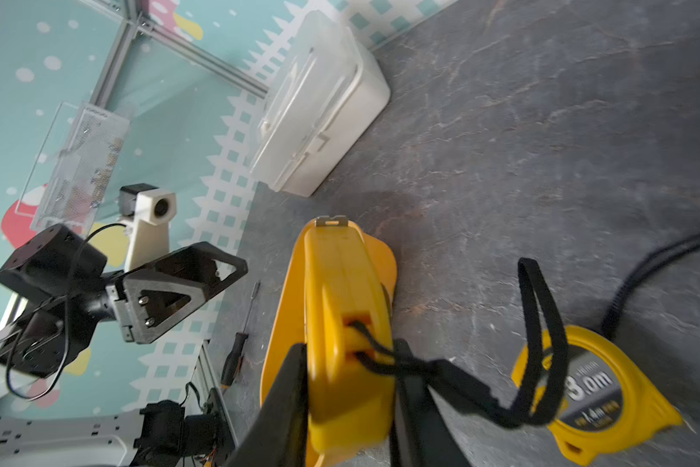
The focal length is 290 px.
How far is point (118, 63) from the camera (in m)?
0.727
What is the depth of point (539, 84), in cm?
26.8
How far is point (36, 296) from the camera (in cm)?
31.5
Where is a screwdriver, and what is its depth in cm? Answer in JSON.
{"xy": [236, 355], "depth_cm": 59.4}
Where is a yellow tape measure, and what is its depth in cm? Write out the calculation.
Position in the image: (614, 409)
Endpoints: (555, 437), (635, 364)
Size in pixels = √((635 − 555)² + (437 − 364)²) = 108 px
True size ≈ 5.8 cm
Distance from the camera = focal length × true size ÷ size in pixels = 290 × 5.8 ÷ 108 = 15.6 cm
